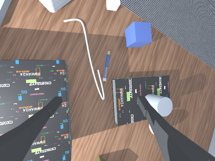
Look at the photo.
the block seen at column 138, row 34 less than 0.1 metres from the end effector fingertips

No

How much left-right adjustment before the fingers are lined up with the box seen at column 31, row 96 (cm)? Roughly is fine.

13 centimetres left

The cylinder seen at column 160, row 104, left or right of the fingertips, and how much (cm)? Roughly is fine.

15 centimetres right

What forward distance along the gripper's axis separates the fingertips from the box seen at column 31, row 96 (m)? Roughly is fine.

About 0.05 metres

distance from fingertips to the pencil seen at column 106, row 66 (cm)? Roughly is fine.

About 19 centimetres

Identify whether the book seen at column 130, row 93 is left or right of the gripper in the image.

Right

